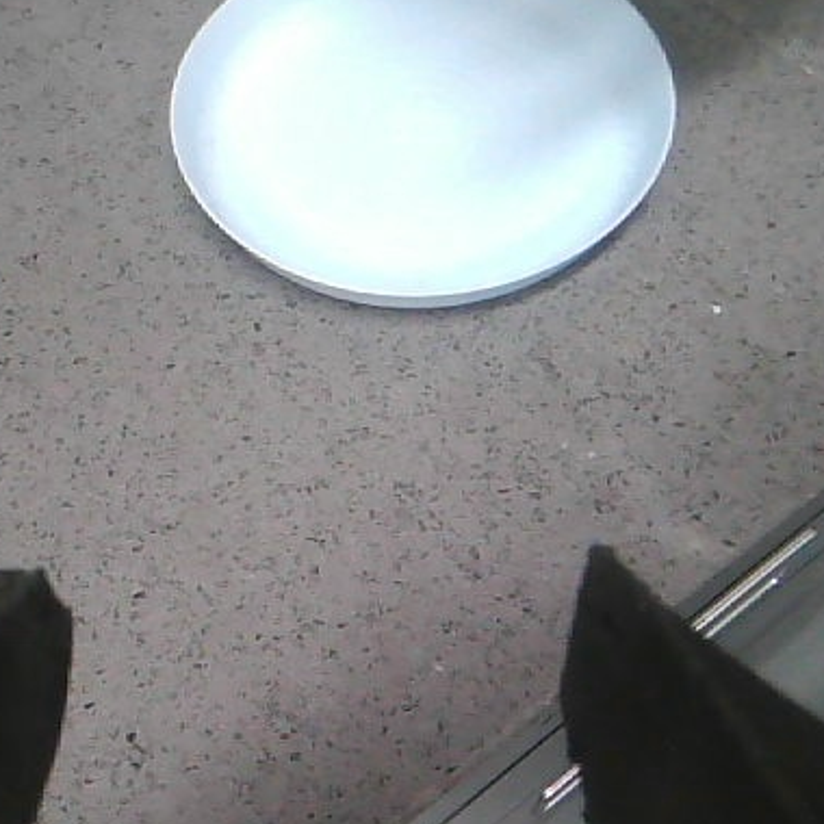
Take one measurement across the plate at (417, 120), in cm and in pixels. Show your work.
Actual size ≈ 18.2 cm
Opposite edges: (172, 121), (673, 121)
Apparent size = 673 - 172 = 501 px
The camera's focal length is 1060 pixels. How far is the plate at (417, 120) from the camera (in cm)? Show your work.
Distance from the camera = focal length · actual size / apparent size = 1060 · 18.2 / 501 = 38.5 cm
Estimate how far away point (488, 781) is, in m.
0.29
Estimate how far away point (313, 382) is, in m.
0.36
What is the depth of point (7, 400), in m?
0.36
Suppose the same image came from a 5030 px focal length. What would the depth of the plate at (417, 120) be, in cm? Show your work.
Distance from the camera = focal length · actual size / apparent size = 5030 · 18.2 / 501 = 182.7 cm
